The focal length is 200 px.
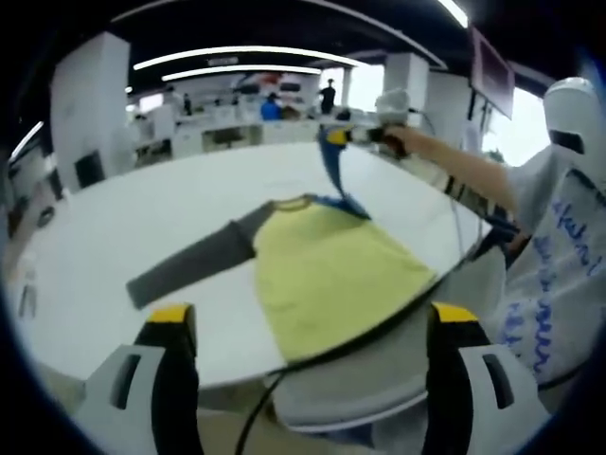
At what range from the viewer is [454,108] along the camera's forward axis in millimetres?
3344

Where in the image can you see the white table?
(123, 227)

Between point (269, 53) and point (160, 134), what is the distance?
5.01 meters

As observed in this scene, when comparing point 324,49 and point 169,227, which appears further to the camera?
point 324,49

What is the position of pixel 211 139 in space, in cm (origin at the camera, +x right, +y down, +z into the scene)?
(-163.8, -137.0, 287.9)

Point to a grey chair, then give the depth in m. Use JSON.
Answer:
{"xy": [379, 379], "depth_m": 0.220}

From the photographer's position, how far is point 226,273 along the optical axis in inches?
14.71

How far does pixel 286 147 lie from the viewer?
1183 millimetres

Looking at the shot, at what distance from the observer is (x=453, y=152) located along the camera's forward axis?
0.31 meters

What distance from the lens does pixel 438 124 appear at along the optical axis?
3.91 metres

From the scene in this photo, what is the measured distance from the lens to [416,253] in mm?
461

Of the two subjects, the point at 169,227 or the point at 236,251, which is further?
the point at 169,227

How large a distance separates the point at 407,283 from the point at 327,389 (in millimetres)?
266

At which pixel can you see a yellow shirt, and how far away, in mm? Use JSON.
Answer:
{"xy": [333, 274], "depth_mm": 394}

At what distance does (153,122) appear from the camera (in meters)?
1.62

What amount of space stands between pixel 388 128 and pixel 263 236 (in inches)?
14.34

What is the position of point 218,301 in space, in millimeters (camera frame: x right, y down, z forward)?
(-165, 143, 316)

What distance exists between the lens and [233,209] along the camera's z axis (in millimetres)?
572

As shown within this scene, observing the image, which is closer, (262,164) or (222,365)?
(222,365)

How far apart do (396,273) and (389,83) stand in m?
4.95

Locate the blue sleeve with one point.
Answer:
(333, 176)
